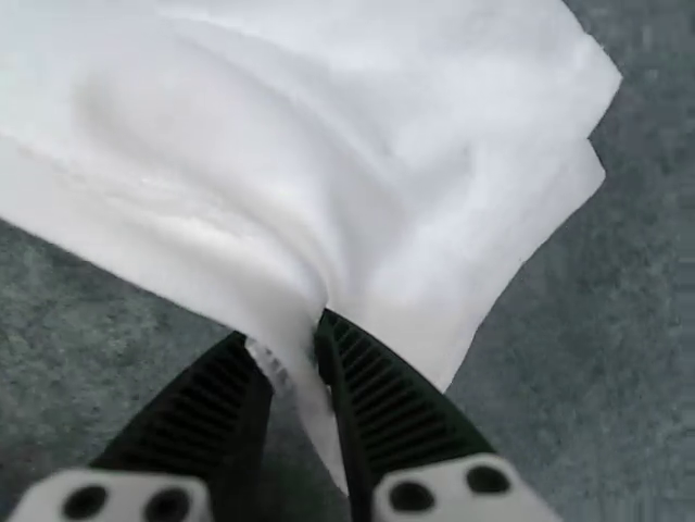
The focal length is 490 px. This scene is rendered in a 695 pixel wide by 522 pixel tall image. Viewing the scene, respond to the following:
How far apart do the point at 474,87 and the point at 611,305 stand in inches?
4.54

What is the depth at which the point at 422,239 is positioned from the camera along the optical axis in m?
0.17

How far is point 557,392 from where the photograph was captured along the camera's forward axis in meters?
0.23

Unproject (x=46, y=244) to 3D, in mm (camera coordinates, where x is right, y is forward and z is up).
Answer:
(-101, 170, 4)

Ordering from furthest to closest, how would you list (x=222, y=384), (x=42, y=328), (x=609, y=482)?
(x=609, y=482) → (x=42, y=328) → (x=222, y=384)

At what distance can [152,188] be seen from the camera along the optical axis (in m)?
0.15

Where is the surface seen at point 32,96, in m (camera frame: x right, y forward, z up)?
(-0.089, 0.142, 0.045)

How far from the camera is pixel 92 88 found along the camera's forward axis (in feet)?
0.47

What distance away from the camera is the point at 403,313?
0.585 feet

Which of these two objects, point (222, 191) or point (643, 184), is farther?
point (643, 184)

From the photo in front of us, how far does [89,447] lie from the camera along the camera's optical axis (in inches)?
8.02

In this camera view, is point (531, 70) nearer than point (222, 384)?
No

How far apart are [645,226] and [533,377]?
0.258 feet

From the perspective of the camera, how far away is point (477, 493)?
7.6 centimetres

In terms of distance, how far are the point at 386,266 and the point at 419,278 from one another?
0.01 metres

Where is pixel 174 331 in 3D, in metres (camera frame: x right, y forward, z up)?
(-0.064, 0.190, -0.029)

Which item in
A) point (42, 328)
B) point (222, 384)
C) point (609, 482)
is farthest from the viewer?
point (609, 482)

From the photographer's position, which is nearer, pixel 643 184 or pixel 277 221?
pixel 277 221

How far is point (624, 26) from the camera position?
6.64 inches

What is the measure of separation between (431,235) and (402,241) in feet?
0.04

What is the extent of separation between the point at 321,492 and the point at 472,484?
6.69 inches

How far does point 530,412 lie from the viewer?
22.8 cm
